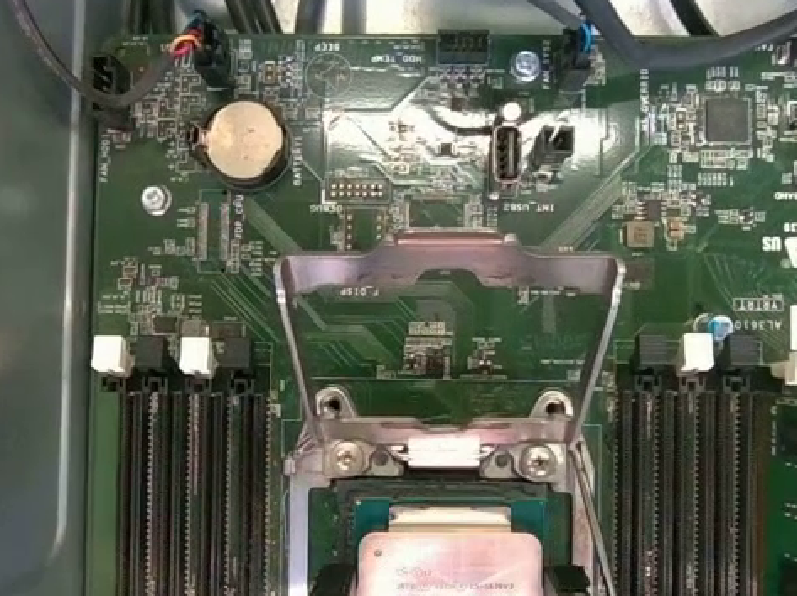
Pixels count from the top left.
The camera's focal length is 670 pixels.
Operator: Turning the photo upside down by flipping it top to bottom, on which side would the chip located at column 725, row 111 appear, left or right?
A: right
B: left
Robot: A
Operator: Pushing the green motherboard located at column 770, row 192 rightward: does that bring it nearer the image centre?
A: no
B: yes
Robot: A
